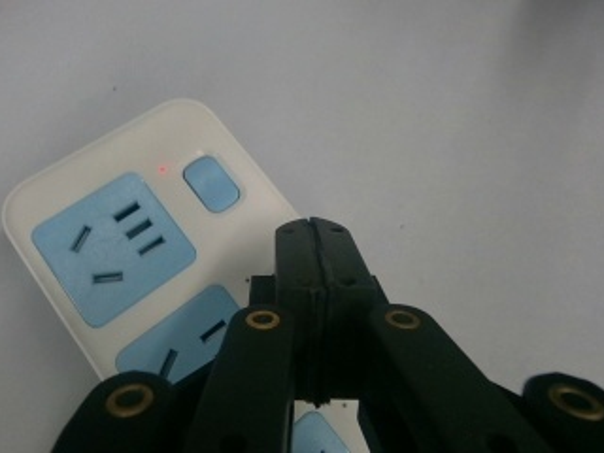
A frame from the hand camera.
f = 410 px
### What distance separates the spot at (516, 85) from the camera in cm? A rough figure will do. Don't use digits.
twenty centimetres

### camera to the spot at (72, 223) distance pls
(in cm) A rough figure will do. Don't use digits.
eleven centimetres

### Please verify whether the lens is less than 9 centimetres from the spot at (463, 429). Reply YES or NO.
YES

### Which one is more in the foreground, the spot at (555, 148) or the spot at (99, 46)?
the spot at (99, 46)

